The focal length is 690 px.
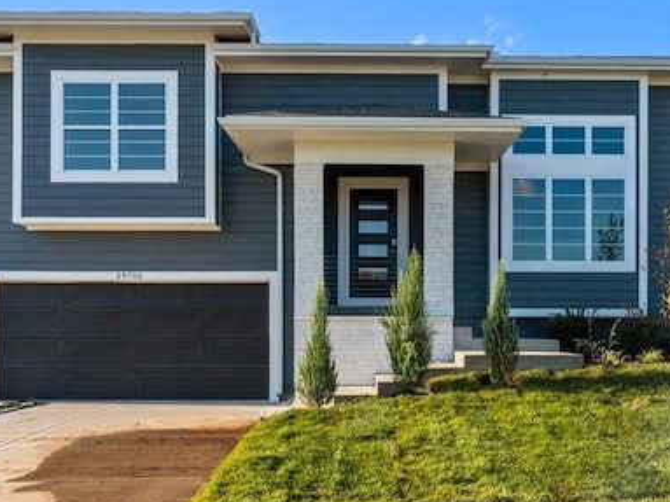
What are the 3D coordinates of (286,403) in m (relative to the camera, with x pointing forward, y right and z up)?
(10.40, -0.74, -2.28)

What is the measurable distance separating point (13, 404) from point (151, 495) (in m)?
5.82

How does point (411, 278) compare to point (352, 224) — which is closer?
point (411, 278)

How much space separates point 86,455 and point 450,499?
3637 mm

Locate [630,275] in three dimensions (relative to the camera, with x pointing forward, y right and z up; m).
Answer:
(11.03, 4.65, -0.38)

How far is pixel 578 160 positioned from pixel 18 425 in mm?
8944

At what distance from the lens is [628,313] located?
1081 cm

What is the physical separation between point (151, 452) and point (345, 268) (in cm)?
500

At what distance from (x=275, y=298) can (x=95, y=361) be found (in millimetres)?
3017

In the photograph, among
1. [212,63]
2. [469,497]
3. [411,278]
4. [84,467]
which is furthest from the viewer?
[212,63]

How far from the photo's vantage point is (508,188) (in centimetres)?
1107

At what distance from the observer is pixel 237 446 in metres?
6.52

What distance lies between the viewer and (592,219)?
11.1m

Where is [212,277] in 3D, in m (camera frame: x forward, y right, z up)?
(10.86, -1.93, -0.41)

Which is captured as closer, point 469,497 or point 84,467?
point 469,497

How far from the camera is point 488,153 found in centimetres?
1011

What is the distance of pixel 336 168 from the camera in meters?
10.8

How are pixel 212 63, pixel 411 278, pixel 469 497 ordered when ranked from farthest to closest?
pixel 212 63 > pixel 411 278 > pixel 469 497

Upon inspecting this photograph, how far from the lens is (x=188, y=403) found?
10449 mm

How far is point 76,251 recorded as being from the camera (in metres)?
10.8

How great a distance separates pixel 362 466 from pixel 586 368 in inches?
173

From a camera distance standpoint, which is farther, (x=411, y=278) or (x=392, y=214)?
(x=392, y=214)

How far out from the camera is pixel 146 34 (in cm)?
1016
